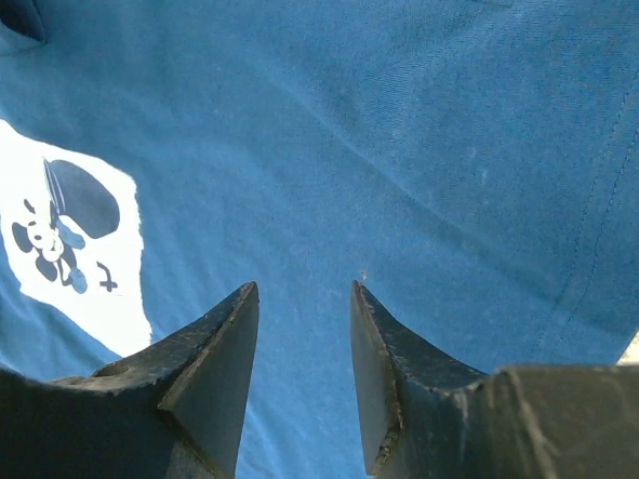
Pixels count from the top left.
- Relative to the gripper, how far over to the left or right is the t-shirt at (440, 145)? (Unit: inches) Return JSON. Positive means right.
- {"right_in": 2.0}
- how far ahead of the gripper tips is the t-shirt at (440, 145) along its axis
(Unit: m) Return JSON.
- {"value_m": 0.050}
